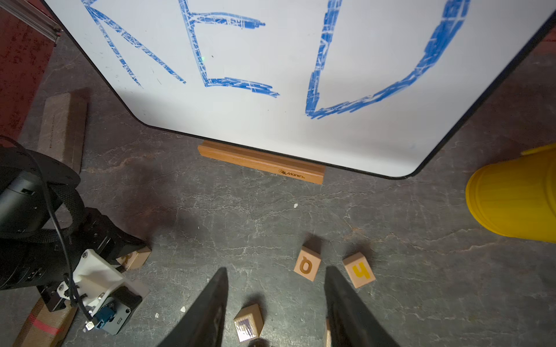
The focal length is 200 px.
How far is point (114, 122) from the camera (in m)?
0.412
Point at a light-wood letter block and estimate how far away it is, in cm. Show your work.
Pixel: (356, 263)
Opposite edges: (348, 275), (368, 265)
Span in pixels = sqrt((368 - 348)^2 + (275 - 265)^2) = 22 px
True span ≈ 2.9 cm
Depth = focal length * true span / span in pixels = 200 * 2.9 / 22 = 26.4 cm
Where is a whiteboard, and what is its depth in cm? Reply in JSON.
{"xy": [346, 83], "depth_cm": 17.3}
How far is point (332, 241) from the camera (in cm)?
29.6
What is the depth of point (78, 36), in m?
0.224
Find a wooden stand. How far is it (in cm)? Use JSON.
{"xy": [302, 170], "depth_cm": 26.2}
